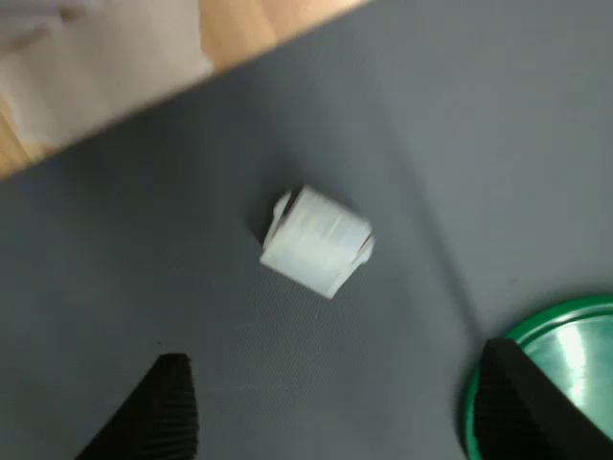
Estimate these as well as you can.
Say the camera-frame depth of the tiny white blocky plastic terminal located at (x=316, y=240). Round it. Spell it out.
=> six inches
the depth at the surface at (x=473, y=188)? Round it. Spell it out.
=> seven inches
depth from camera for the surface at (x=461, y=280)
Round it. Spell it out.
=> seven inches
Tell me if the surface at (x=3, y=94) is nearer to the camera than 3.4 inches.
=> no
